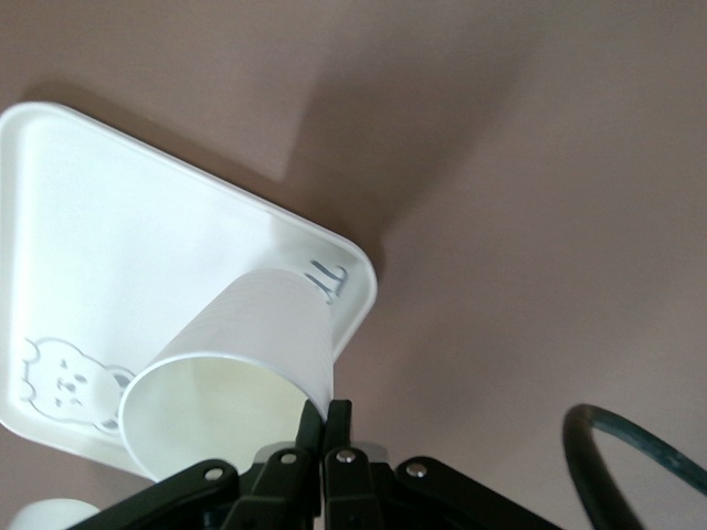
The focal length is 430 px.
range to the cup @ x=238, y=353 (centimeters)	13.6
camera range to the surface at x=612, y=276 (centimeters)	25.3
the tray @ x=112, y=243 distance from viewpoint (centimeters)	26.3
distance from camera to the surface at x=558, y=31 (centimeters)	18.9
